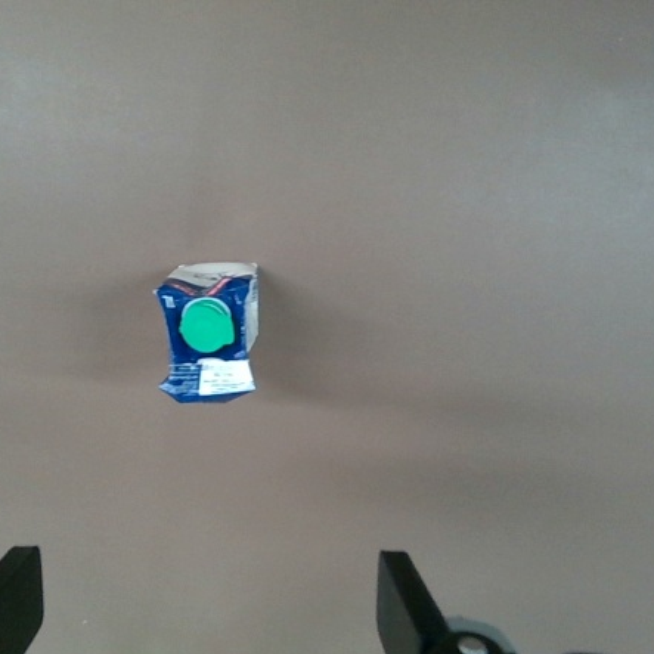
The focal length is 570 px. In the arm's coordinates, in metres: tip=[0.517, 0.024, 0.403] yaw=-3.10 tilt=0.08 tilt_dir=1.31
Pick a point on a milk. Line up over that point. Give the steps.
Milk: at (208, 332)
Where the gripper would land: (240, 389)
Error right in the picture ≈ -0.018 m
Error up in the picture ≈ 0.037 m
Picture right, in the arm's axes = (cos(yaw), sin(yaw)) = (cos(-3.10), sin(-3.10)) = (-0.999, -0.042)
Picture up, in the arm's axes = (-sin(yaw), cos(yaw)) = (0.042, -0.999)
Move = error right × picture right + error up × picture up = -0.018 × (-0.999, -0.042) + 0.037 × (0.042, -0.999) = (0.020, -0.036) m
Goal = tip + move = (0.517, 0.024) + (0.020, -0.036) = (0.537, -0.012) m
Distance to move = √(0.020² + (-0.036)²) = 0.041 m
Lined up already (within 0.02 m)? 0.041 ≥ 0.02, so no
